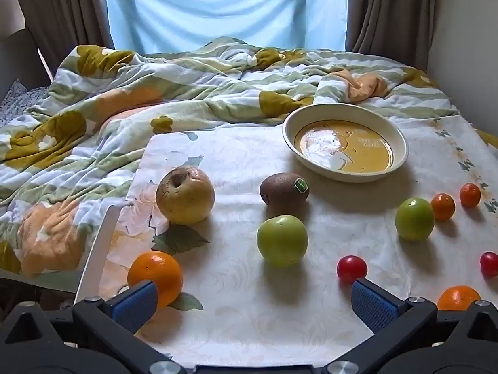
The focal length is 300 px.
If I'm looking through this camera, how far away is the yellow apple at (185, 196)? Around 33.0 centimeters.
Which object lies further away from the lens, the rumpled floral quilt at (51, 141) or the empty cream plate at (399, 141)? The rumpled floral quilt is the farther one.
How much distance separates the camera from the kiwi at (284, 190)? It's 35.6 centimeters away.
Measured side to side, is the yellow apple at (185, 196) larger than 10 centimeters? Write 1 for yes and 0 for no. 0
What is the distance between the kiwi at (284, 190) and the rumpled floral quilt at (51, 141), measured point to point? I'd say 88.4 centimeters.
